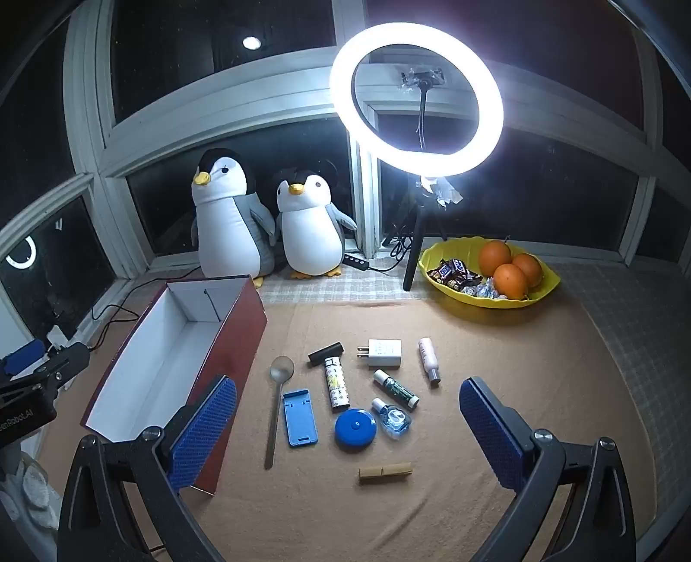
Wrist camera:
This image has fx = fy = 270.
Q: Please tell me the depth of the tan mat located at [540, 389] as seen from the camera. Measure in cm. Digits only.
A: 30.6
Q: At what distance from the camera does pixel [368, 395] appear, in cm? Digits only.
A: 34.4
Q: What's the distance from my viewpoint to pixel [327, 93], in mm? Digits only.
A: 368
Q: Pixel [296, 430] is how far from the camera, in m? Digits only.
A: 0.305
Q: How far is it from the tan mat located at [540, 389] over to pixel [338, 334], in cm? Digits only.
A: 33.8
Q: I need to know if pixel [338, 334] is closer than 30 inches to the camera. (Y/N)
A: Y
